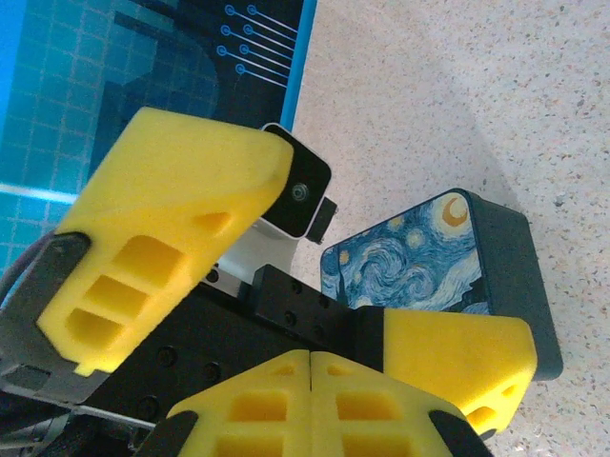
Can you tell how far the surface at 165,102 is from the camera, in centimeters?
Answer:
I'd estimate 63.4 centimeters.
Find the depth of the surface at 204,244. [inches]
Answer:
Approximately 2.7 inches.
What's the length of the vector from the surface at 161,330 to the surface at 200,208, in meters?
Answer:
Looks like 0.069 meters.
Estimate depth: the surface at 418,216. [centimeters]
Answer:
Somewhere near 27.8 centimeters.
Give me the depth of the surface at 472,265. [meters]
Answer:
That's 0.234 meters.
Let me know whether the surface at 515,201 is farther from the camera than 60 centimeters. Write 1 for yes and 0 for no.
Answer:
0
